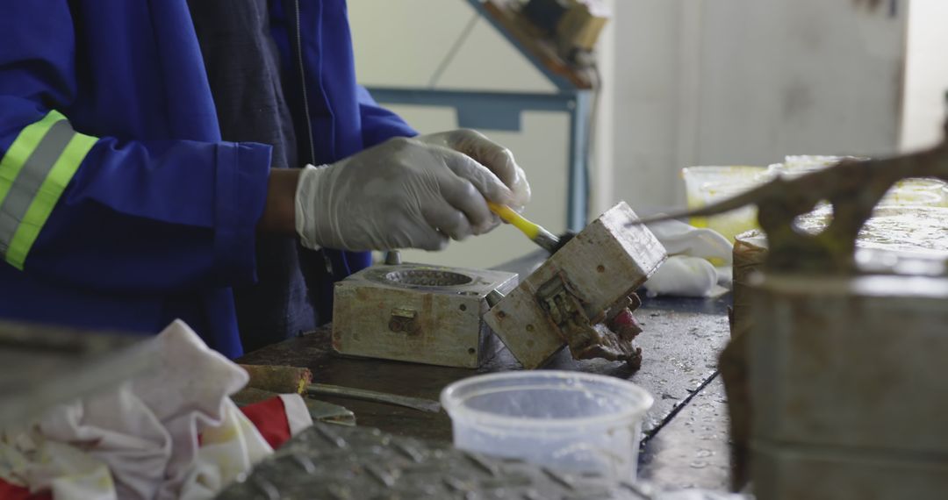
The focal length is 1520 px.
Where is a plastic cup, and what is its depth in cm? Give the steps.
Position in the image: (551, 419)
Endpoints: (441, 403), (640, 431)
Span in pixels = √((640 − 441)² + (431 − 403)²) = 201 px
Physical span ≈ 11.7 cm
Distance = focal length × physical span / span in pixels = 1520 × 11.7 / 201 = 88.5 cm
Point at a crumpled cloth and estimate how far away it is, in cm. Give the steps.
Position in the image: (689, 260)
Endpoints: (644, 284), (732, 245)
Span in pixels = √((732 − 644)² + (284 − 245)²) = 96 px
Physical span ≈ 9.2 cm
Distance = focal length × physical span / span in pixels = 1520 × 9.2 / 96 = 145.7 cm
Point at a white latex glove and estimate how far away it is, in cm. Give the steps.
Position in the image: (399, 196)
Endpoints: (297, 211), (524, 182)
Span in pixels = √((524 − 297)² + (211 − 182)²) = 229 px
Physical span ≈ 18.5 cm
Distance = focal length × physical span / span in pixels = 1520 × 18.5 / 229 = 122.8 cm
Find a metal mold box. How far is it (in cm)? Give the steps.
Position in the image: (418, 314)
Endpoints: (333, 314), (514, 284)
Span in pixels = √((514 − 333)² + (314 − 284)²) = 183 px
Physical span ≈ 14.7 cm
Distance = focal length × physical span / span in pixels = 1520 × 14.7 / 183 = 122.1 cm
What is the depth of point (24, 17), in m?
1.15
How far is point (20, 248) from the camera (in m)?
1.18
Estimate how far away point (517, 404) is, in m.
0.91
